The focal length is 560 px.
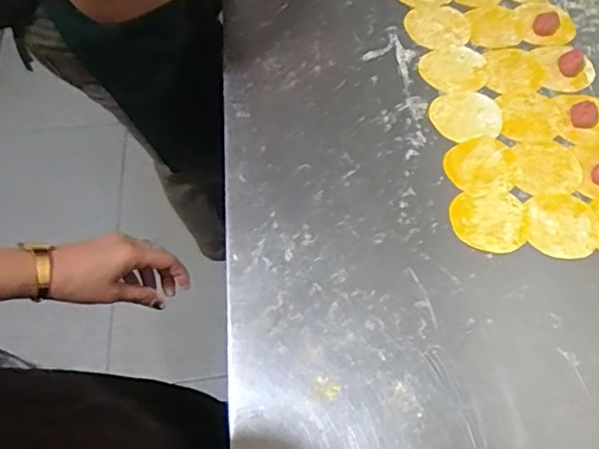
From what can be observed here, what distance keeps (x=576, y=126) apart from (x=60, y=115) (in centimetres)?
157.4

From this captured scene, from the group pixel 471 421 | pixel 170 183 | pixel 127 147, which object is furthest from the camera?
pixel 127 147

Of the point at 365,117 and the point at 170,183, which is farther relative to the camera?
the point at 170,183

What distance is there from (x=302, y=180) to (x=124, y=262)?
8.33 inches

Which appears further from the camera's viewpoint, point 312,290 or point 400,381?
point 312,290

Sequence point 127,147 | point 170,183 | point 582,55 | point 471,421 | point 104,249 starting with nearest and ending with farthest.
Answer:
point 471,421
point 104,249
point 582,55
point 170,183
point 127,147

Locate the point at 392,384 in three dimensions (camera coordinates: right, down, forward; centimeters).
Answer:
(9.1, 15.7, 53.4)

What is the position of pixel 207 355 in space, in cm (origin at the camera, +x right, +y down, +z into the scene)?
(-20.6, 31.0, 137.3)

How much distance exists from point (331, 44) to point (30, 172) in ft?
4.76

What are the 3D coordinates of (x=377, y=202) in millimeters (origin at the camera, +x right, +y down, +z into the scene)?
(90, -25, 633)

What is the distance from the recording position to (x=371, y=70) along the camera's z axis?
2.371 ft

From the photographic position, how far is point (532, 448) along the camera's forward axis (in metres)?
0.48

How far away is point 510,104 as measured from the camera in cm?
67.4

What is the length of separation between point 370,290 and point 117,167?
4.774 feet

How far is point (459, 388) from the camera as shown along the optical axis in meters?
0.52

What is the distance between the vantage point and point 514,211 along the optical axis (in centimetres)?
60.3

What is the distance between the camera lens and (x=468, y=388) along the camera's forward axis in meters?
0.52

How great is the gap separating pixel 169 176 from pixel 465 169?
2.135 ft

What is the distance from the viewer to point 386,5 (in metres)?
0.78

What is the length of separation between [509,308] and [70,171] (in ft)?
5.43

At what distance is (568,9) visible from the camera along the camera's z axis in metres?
0.74

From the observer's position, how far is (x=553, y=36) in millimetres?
718
